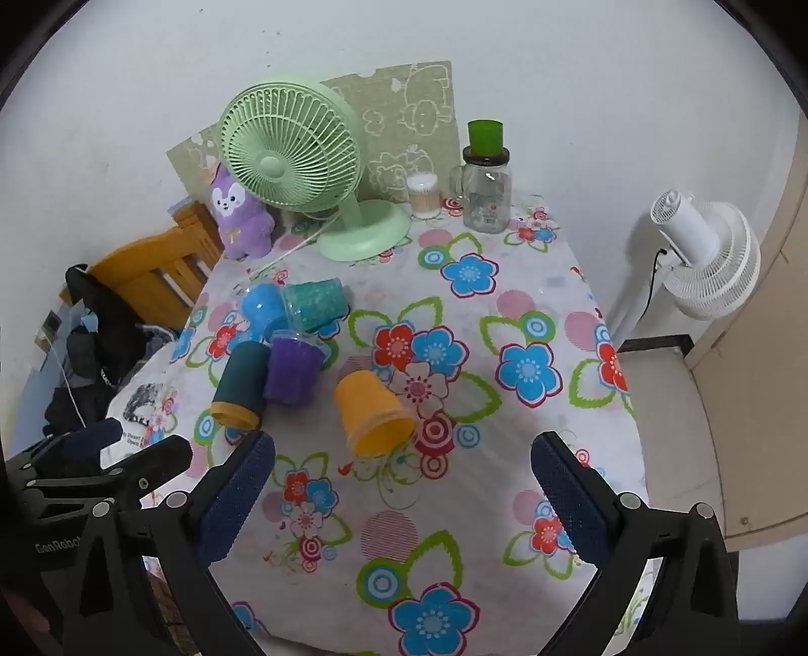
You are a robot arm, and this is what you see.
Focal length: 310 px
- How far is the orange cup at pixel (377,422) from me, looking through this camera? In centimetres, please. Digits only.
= 27
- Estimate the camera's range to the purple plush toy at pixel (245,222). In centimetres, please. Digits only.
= 51
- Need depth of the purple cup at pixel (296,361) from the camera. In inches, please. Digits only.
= 13
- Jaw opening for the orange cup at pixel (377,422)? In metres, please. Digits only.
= 0.06
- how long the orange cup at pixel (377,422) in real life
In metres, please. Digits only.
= 0.09
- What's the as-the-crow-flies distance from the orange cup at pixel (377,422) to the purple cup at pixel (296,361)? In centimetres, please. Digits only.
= 13
